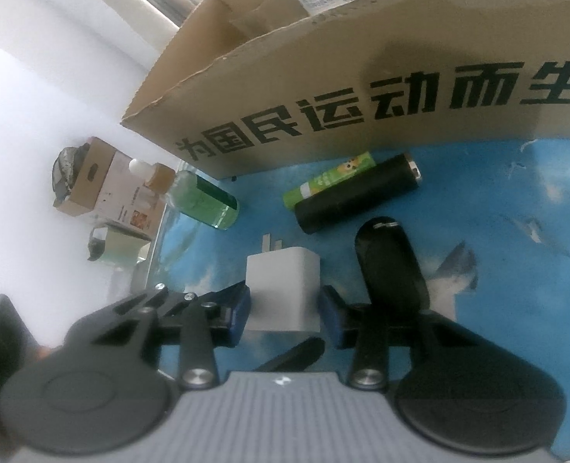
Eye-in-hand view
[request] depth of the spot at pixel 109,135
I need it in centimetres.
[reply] Roughly 99.6 centimetres.
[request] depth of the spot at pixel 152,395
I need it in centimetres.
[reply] Roughly 4.8 centimetres.
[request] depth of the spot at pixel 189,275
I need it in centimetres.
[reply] Roughly 26.4 centimetres.
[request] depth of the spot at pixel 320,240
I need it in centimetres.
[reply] Roughly 19.2 centimetres.
